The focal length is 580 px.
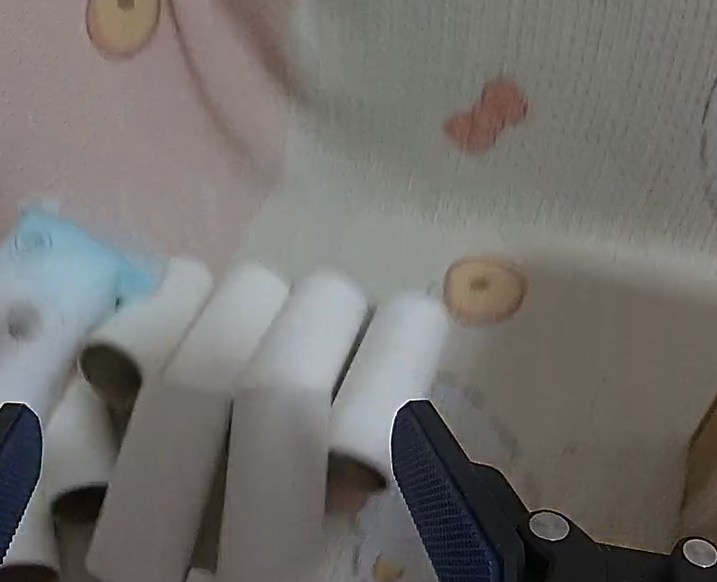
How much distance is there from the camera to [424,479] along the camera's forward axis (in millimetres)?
103

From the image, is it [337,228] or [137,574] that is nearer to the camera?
[137,574]

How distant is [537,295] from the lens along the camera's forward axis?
35.3 cm

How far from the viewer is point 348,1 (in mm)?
317

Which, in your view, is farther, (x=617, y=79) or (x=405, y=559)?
(x=617, y=79)

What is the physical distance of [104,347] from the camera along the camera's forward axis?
0.275 meters

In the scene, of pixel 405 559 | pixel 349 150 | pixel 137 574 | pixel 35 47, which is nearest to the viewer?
pixel 137 574

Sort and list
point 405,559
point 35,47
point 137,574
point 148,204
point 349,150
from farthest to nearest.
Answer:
1. point 349,150
2. point 148,204
3. point 35,47
4. point 405,559
5. point 137,574

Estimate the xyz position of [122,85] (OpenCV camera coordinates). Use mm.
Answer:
(-152, -138, 342)

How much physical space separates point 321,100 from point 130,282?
0.179 metres

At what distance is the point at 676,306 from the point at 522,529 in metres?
0.308

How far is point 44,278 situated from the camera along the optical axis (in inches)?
10.42

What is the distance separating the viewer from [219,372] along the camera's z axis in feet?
0.963

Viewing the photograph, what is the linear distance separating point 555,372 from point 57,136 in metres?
0.329

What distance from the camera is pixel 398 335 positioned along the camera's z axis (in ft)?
0.984

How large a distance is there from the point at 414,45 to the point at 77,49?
21.6 cm

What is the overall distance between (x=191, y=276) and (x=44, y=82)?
156mm

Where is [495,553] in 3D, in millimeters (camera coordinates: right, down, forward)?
(21, 37, 76)

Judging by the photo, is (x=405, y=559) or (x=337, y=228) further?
(x=337, y=228)

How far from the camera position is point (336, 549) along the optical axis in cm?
25.5

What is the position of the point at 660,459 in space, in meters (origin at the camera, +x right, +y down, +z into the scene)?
(0.161, 0.087, 0.263)

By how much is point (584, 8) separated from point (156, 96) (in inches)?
10.99

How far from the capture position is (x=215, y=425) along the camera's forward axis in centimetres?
24.2
